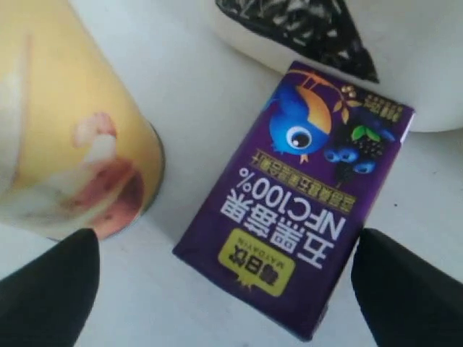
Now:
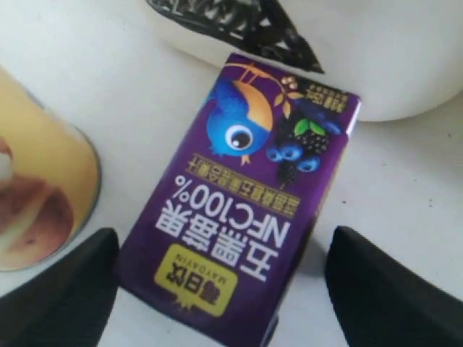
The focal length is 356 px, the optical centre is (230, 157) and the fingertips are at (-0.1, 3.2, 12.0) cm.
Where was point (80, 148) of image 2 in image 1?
[153, 138]
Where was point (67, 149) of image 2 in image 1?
[148, 137]
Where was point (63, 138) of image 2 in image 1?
[144, 128]
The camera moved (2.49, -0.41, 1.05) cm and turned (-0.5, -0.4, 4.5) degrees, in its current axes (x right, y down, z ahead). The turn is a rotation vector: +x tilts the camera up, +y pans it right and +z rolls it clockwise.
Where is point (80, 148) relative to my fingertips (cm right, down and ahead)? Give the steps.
Same point in image 1: (153, 138)
Lens distortion: small
With the camera's turn undone = (153, 138) rotated by (0.5, 0.4, -4.5) degrees = (154, 141)
Shift in x = 154 − 80 = 74 px
Pixels from centre = 154 − 230 = -76 px
Depth = (focal length × move right − pixels from centre × move ahead) / shift = (356 × 2.49 − (-76) × 1.05) / 74 = (886.44 − (-79.8)) / 74 = 966.24 / 74 = 13.1 cm
Right of the camera = (x − centre x) × depth / focal length = (80 − 230) × 13.1 / 356 = -5.5 cm
Down from the camera = (y − centre y) × depth / focal length = (148 − 157) × 13.1 / 356 = -0.3 cm
Offset = (right, down, depth) − fingertips = (-5.5, -0.3, 13.1) − (-0.1, 3.2, 12.0) = (-5.4, -3.5, 1.1) cm
Is that point where the fingertips would close? no
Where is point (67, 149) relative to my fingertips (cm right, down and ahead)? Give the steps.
Same point in image 1: (148, 137)
Lens distortion: small
With the camera's turn undone = (148, 137) rotated by (0.5, 0.4, -4.5) degrees = (149, 140)
Shift in x = 149 − 67 = 82 px
Pixels from centre = 149 − 230 = -81 px
Depth = (focal length × move right − pixels from centre × move ahead) / shift = (356 × 2.49 − (-81) × 1.05) / 82 = (886.44 − (-85.05)) / 82 = 971.49 / 82 = 11.8 cm
Right of the camera = (x − centre x) × depth / focal length = (67 − 230) × 11.8 / 356 = -5.4 cm
Down from the camera = (y − centre y) × depth / focal length = (149 − 157) × 11.8 / 356 = -0.3 cm
Offset = (right, down, depth) − fingertips = (-5.4, -0.3, 11.8) − (-0.1, 3.2, 12.0) = (-5.3, -3.5, -0.2) cm
Is that point where the fingertips would close? no
